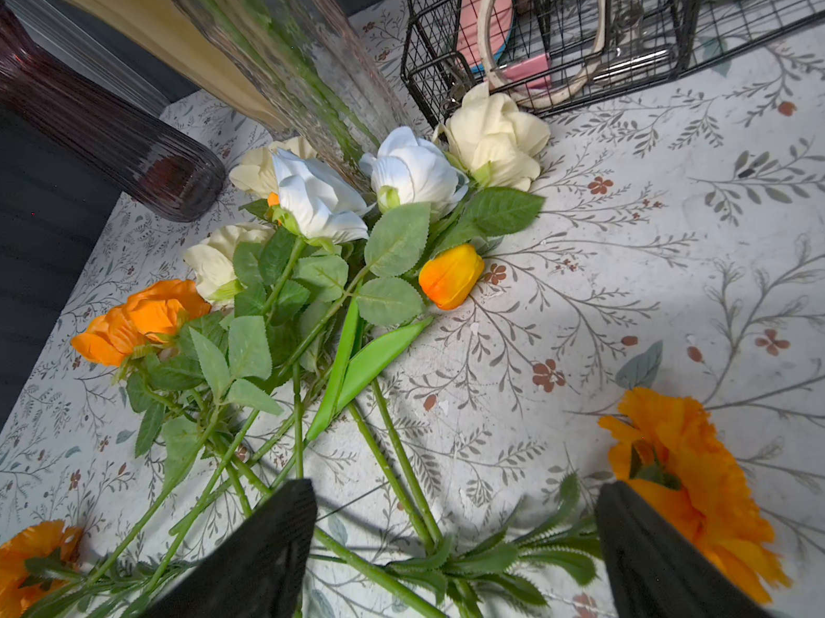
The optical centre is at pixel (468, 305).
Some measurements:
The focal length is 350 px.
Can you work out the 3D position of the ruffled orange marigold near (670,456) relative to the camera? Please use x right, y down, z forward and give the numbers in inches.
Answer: [3.4, 2.4, 5.7]
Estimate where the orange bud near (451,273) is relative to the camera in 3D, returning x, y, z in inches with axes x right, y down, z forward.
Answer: [-0.2, -0.6, 9.1]
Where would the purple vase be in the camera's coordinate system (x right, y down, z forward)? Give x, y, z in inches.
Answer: [-13.8, -5.9, 15.3]
